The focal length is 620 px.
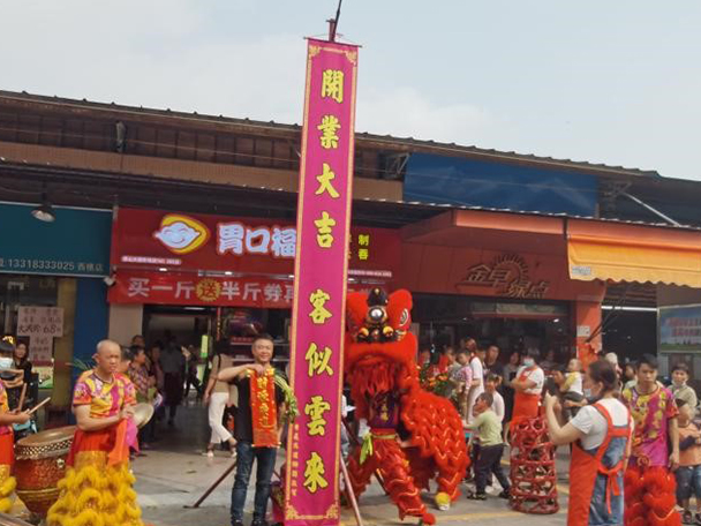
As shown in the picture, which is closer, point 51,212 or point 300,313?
point 300,313

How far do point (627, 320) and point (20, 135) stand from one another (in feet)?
48.4

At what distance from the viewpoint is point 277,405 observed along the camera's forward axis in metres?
5.68

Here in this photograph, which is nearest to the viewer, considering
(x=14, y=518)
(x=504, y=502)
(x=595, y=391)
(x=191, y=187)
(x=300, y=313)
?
(x=14, y=518)

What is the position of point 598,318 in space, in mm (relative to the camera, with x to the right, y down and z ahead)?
(5019, 1133, 12540)

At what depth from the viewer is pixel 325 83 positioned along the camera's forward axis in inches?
230

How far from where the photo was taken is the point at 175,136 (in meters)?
10.2

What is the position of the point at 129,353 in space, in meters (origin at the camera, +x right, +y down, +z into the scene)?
(-2.70, 1.11, 7.56)

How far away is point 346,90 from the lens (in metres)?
5.92

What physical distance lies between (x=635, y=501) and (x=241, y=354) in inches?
260

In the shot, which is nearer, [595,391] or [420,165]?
[595,391]

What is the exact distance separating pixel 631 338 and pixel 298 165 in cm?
1107

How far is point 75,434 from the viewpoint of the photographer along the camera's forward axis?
4.74 meters

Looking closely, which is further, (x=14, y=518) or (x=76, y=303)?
(x=76, y=303)

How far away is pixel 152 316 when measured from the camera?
11604 mm

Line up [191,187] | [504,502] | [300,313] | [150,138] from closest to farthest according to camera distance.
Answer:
1. [300,313]
2. [504,502]
3. [191,187]
4. [150,138]

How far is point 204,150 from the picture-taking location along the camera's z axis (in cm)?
1026

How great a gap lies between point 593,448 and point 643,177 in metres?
8.49

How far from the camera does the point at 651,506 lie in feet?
17.3

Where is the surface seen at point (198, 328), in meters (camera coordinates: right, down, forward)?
(-3.22, 1.38, 13.13)

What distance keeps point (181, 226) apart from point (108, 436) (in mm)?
5444

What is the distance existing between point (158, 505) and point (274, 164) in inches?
237

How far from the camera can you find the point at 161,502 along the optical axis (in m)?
6.45
